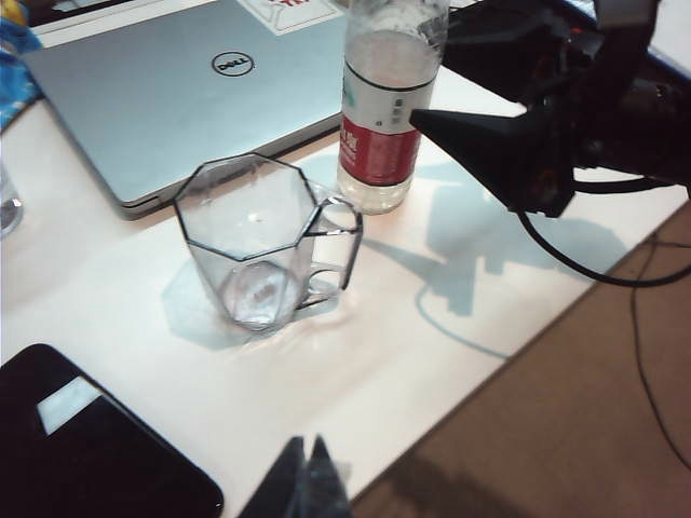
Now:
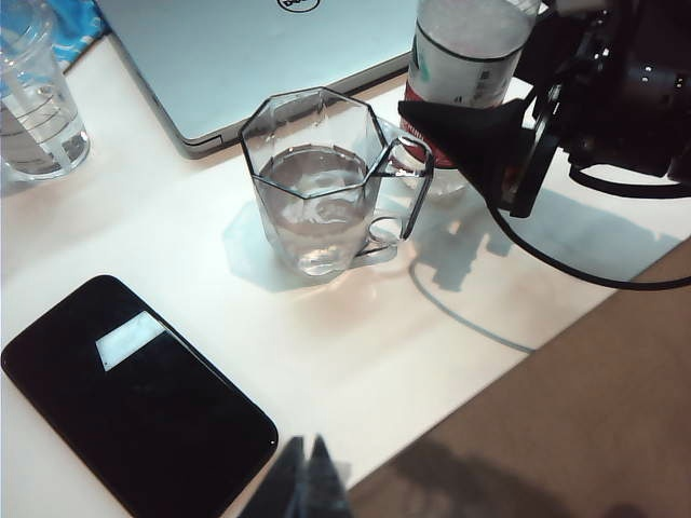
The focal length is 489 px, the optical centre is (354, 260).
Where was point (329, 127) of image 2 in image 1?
[262, 188]
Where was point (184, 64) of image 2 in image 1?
[119, 128]
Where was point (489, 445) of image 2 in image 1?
[448, 481]
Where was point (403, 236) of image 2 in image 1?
[341, 287]
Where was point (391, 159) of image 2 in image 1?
[322, 219]
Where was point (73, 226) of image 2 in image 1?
[6, 294]
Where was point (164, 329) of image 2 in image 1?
[100, 394]
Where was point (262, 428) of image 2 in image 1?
[207, 492]
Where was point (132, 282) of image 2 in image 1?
[68, 349]
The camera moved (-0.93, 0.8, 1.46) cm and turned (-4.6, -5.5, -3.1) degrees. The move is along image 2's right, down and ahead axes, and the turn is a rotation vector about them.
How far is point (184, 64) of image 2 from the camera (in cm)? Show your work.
Same point in image 1: (119, 128)
Lens distortion: small
Corrected for the turn = (119, 128) rotated by (4.6, 5.5, 3.1) degrees = (178, 80)
Parallax in y = 80 − 64 = 16 px
Pixels from centre = 80 − 260 = -180 px
Depth = (focal length × move down − pixels from centre × move ahead) / parallax = (489 × 0.8 − (-180) × 1.46) / 16 = (391.2 − (-262.8)) / 16 = 654 / 16 = 40.9 cm
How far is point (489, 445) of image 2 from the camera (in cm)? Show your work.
Same point in image 1: (448, 481)
Lens distortion: small
Corrected for the turn = (448, 481) rotated by (4.6, 5.5, 3.1) degrees = (483, 445)
Parallax in x = 483 − 489 = -6 px, too small to triangulate
Depth ≈ 107.1 cm
